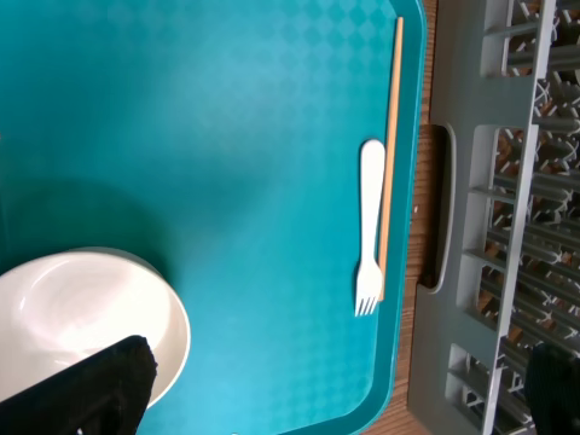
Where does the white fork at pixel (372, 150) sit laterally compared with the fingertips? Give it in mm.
right 26
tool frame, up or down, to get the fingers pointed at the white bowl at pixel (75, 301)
down
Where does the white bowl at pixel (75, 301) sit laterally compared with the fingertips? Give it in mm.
left 179
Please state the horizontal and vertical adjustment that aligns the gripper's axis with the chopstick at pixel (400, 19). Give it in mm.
right 47 / up 77
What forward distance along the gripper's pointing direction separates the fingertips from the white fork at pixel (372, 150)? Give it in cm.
24.0
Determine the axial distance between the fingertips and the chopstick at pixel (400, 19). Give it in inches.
10.6
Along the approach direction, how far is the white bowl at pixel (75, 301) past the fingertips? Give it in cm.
14.1
